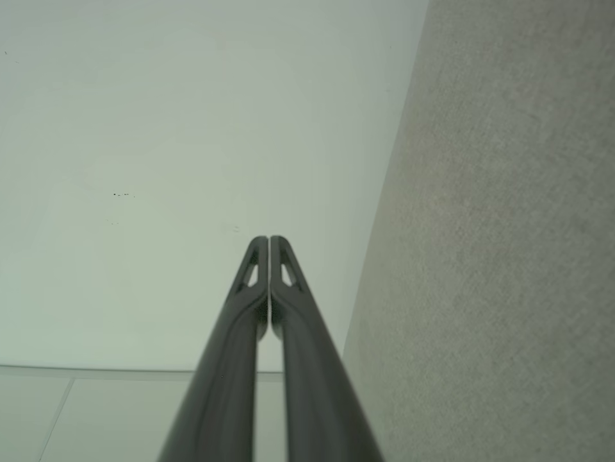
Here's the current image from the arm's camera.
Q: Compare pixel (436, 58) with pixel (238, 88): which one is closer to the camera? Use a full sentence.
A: Weighing pixel (436, 58) against pixel (238, 88) for camera distance, the nearer is pixel (436, 58).
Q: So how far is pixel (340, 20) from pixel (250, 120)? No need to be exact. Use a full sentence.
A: The vector from pixel (340, 20) to pixel (250, 120) has a length of 22 cm.
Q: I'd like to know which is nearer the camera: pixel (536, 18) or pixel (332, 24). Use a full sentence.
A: Looking at pixel (536, 18) and pixel (332, 24), what sits nearer the lens is pixel (536, 18).
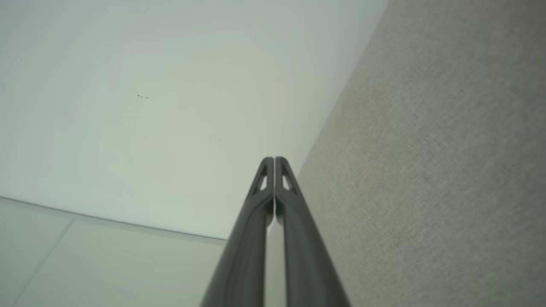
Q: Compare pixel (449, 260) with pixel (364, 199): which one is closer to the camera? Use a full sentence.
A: Weighing pixel (449, 260) against pixel (364, 199) for camera distance, the nearer is pixel (449, 260).
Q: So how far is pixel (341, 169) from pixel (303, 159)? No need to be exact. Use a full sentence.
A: The vector from pixel (341, 169) to pixel (303, 159) has a length of 45 cm.
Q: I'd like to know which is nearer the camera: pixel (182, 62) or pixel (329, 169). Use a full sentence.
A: Looking at pixel (182, 62) and pixel (329, 169), what sits nearer the lens is pixel (329, 169).
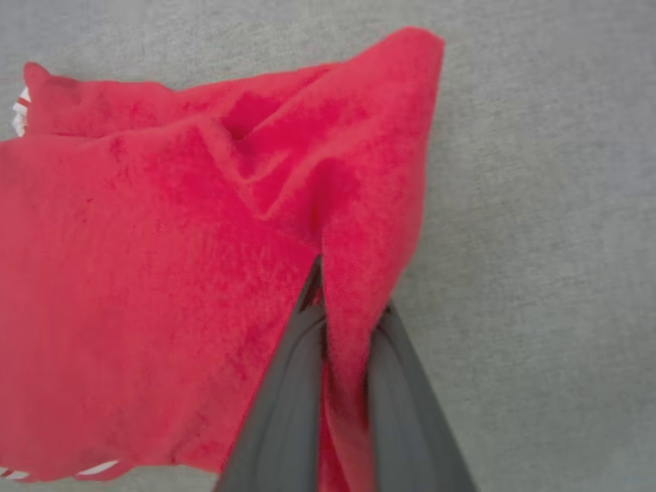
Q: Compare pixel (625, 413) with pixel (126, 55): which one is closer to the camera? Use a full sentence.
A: Weighing pixel (625, 413) against pixel (126, 55) for camera distance, the nearer is pixel (625, 413).
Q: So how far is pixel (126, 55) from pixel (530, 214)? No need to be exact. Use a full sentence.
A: The vector from pixel (126, 55) to pixel (530, 214) has a length of 22 cm.
